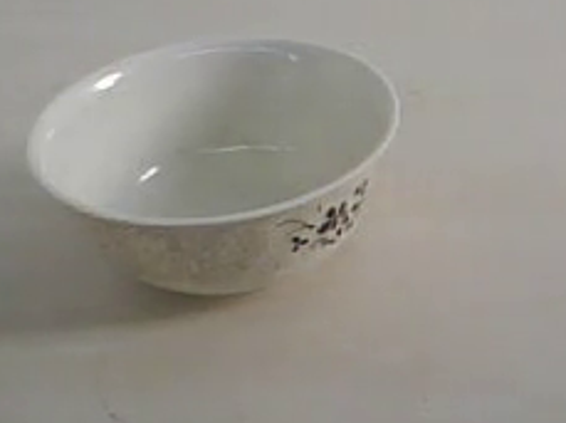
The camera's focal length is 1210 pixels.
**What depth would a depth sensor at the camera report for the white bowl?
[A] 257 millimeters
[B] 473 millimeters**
B

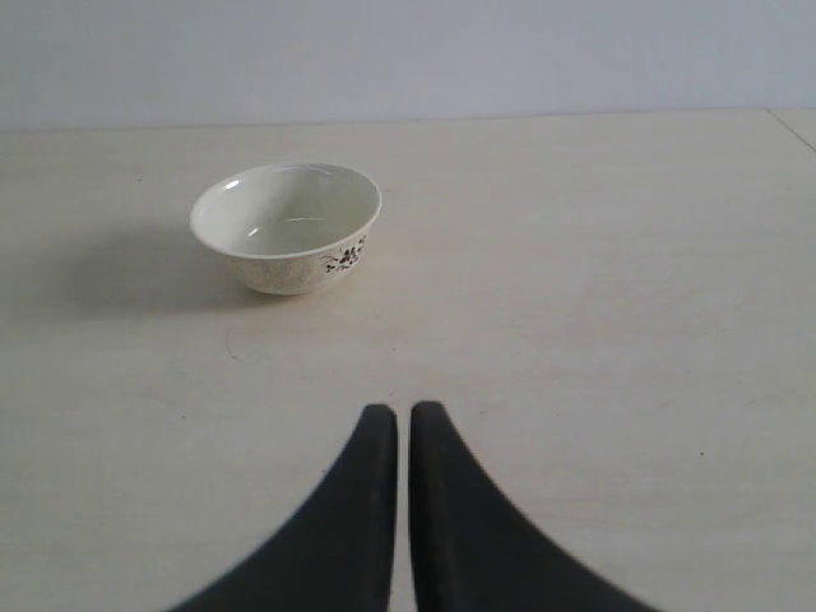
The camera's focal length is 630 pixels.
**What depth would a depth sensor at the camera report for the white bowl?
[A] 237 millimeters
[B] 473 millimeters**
B

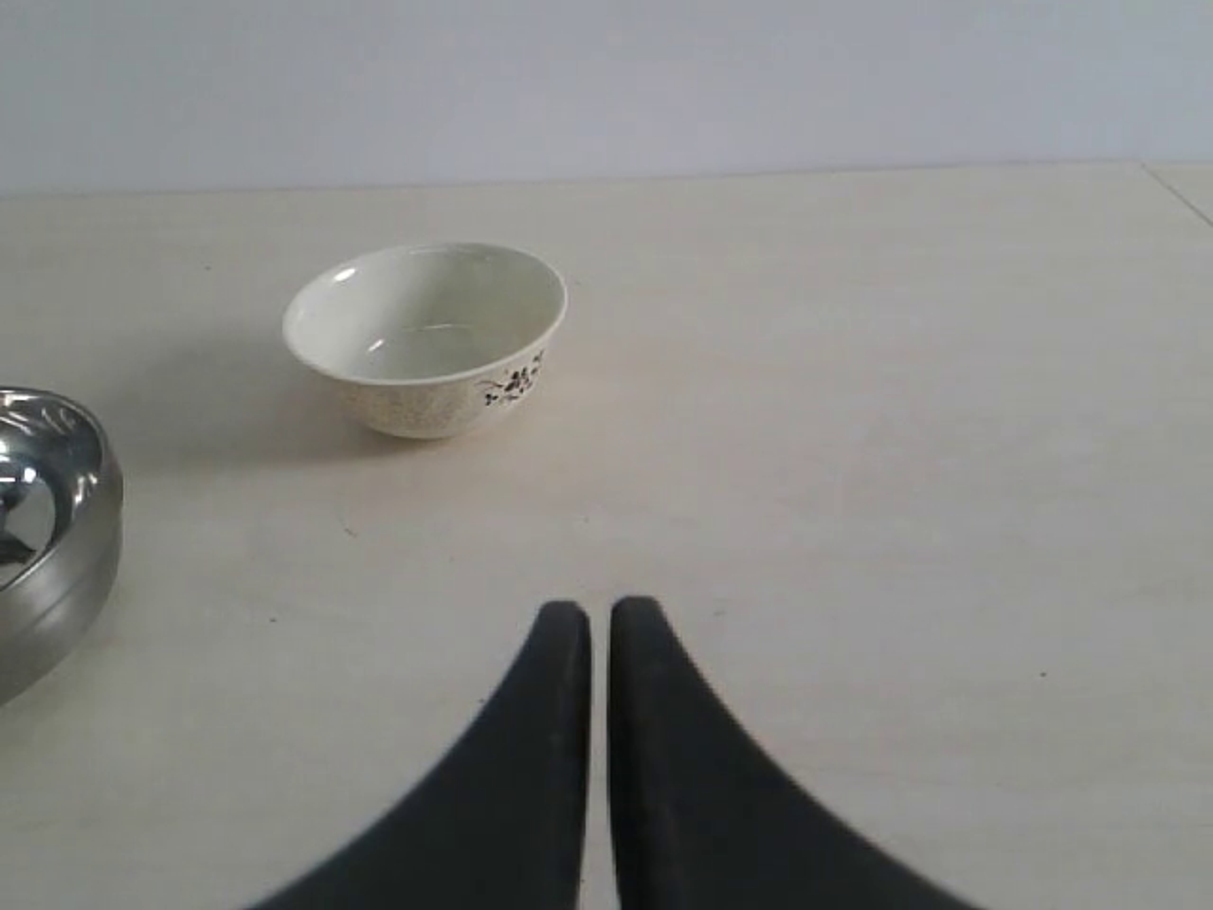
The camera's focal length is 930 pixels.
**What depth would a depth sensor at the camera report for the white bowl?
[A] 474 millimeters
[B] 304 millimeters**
A

